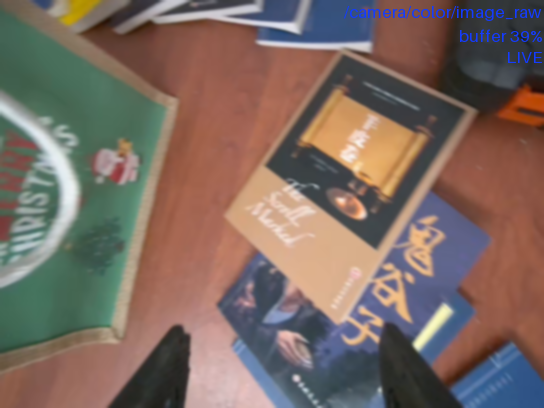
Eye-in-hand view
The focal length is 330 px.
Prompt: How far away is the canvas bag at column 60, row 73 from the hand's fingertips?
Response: 27.1 cm

